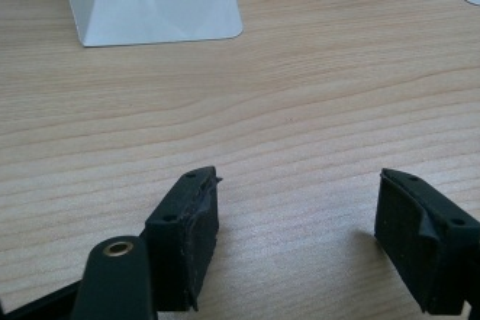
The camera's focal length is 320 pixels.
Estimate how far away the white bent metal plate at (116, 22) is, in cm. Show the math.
Physical size ~ 8.8 cm
Edges: (76, 23), (241, 23)
Size in the image = 241 - 76 = 165 px
Distance = focal length * physical size / size in the image = 320 * 8.8 / 165 = 17.1 cm
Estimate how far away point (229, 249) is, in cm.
10.4
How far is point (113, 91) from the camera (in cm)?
14.5
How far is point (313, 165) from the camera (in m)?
0.12
